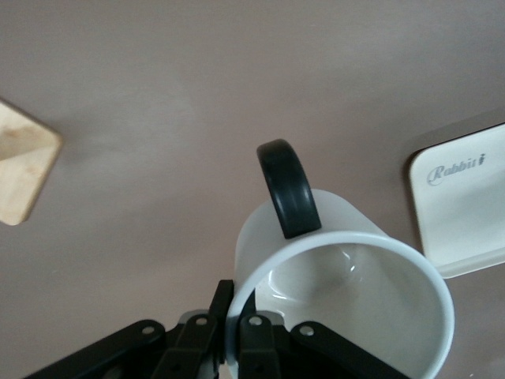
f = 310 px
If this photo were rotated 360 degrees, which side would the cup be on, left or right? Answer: Right
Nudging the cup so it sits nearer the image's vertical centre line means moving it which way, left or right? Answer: Left
